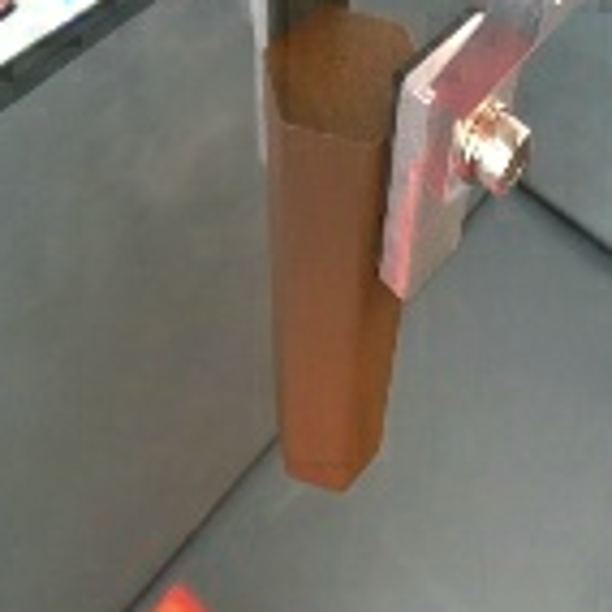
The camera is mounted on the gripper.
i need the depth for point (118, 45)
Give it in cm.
38.3 cm
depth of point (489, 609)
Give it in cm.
38.8 cm
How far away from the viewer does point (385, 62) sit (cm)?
13.2 cm
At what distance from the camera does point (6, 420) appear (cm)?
35.0 cm
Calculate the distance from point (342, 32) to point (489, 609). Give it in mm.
322 mm
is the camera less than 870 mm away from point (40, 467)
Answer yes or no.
Yes
